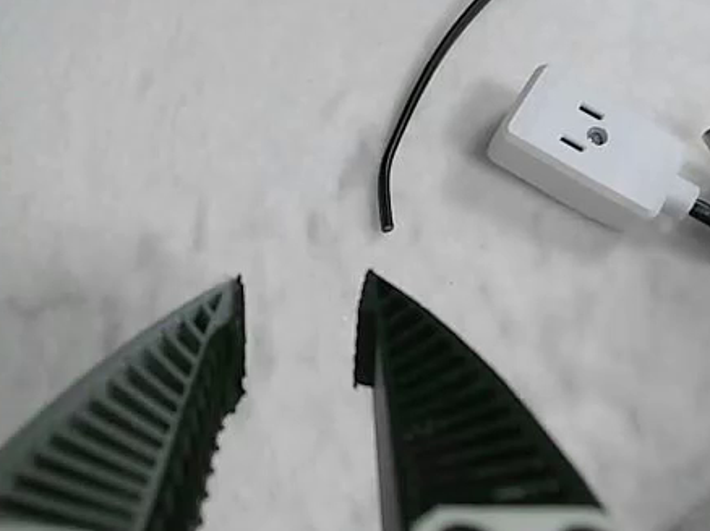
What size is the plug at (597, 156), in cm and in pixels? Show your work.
Actual size ≈ 5.6 cm
Endpoints: (512, 108), (689, 209)
Size in the image = √((689 - 512)² + (209 - 108)²) = 204 px
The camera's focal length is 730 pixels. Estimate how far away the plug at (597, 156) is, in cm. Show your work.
Depth = focal length × actual size / size in the image = 730 × 5.6 / 204 = 20.0 cm
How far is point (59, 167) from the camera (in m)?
0.24
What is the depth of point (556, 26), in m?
0.25
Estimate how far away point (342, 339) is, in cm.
21.0
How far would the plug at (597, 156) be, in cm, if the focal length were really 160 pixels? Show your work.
Depth = focal length × actual size / size in the image = 160 × 5.6 / 204 = 4.4 cm
